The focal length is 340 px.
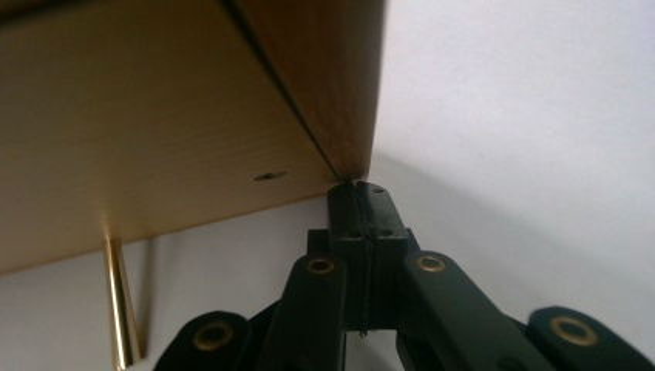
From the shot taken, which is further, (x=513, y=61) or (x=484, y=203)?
(x=513, y=61)

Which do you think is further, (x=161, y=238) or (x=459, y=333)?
(x=161, y=238)

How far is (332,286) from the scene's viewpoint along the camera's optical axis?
0.063 meters

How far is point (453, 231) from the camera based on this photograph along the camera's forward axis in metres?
0.113

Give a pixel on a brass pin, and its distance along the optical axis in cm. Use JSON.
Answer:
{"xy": [124, 309], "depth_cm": 12.0}

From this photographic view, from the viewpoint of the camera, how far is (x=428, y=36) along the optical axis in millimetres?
160

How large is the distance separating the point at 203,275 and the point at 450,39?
0.148 meters

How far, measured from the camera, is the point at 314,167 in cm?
7.8

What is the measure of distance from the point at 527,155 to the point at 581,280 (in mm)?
45

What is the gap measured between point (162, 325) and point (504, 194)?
12.7 centimetres

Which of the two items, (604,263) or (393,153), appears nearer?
(604,263)

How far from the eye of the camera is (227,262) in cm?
12.2

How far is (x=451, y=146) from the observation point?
12.9 centimetres

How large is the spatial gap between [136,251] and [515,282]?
12.5 centimetres

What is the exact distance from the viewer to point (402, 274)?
7.0 cm

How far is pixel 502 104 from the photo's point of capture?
0.134 m

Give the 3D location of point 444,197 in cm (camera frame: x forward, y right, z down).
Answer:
(12.0, 4.2, 0.4)

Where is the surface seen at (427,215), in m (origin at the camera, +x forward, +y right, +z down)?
(0.118, 0.035, 0.011)
